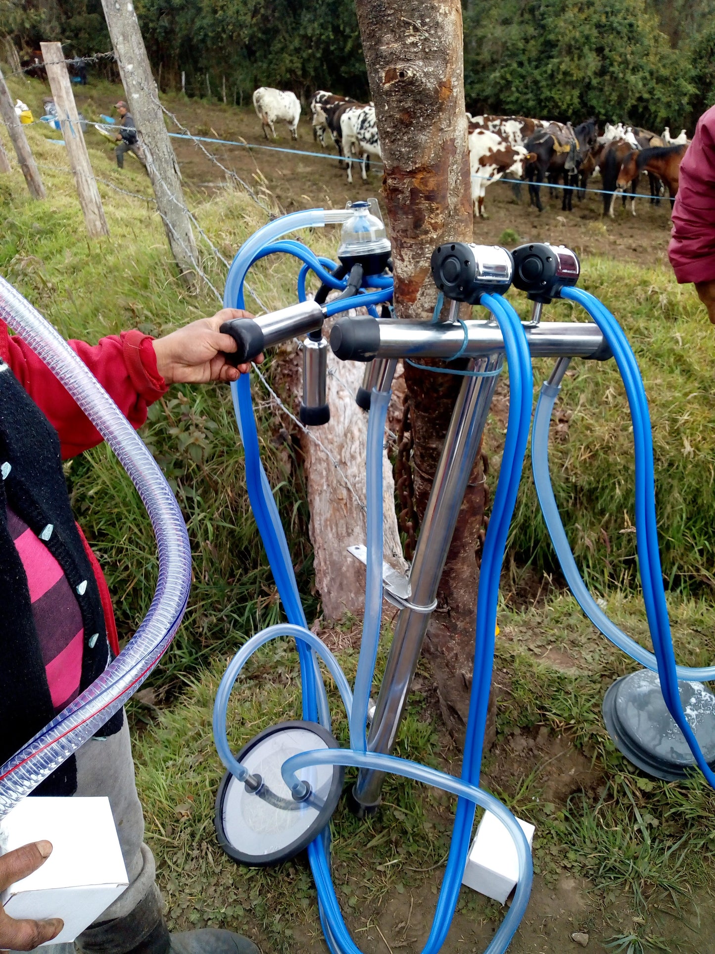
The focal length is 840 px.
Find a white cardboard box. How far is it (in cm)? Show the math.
Location: (494, 859)
Edges: (487, 897), (500, 823)
Apparent size = sqrt((500 - 487)^2 + (897 - 823)^2) = 75 px
Physical size: about 13.1 cm
Distance = focal length * physical size / apparent size = 840 * 13.1 / 75 = 146.7 cm
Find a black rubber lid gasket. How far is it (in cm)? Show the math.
Location: (311, 829)
Edges: (244, 863), (324, 728)
Apparent size = sqrt((324 - 244)^2 + (863 - 728)^2) = 157 px
Physical size: about 27.4 cm
Distance = focal length * physical size / apparent size = 840 * 27.4 / 157 = 146.6 cm
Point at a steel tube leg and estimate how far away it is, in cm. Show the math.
Location: (429, 565)
Edges: (360, 813), (490, 355)
Apparent size = sqrt((490 - 360)^2 + (813 - 355)^2) = 476 px
Physical size: about 71.5 cm
Distance = focal length * physical size / apparent size = 840 * 71.5 / 476 = 126.2 cm
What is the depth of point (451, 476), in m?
1.224
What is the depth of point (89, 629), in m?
1.179
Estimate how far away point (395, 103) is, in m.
1.231
